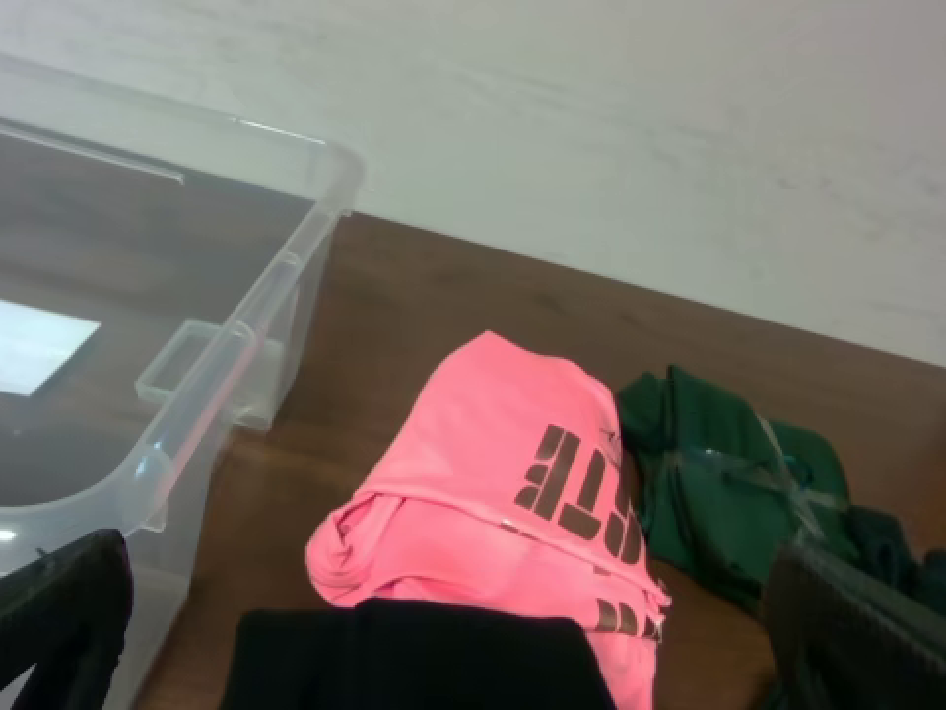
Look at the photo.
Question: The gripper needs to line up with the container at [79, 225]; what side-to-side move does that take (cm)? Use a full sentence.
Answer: I need to move sideways to line up with the container, and the move is 22.0 centimeters left.

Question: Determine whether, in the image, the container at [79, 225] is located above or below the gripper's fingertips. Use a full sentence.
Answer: The container at [79, 225] appears above the gripper's fingertips in the image.

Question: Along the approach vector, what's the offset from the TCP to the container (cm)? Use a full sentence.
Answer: Measured along the approach axis, the fingertips are short of the container by 30.0 centimeters.

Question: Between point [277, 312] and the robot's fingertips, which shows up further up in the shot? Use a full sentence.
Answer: Point [277, 312] is further up in the shot.

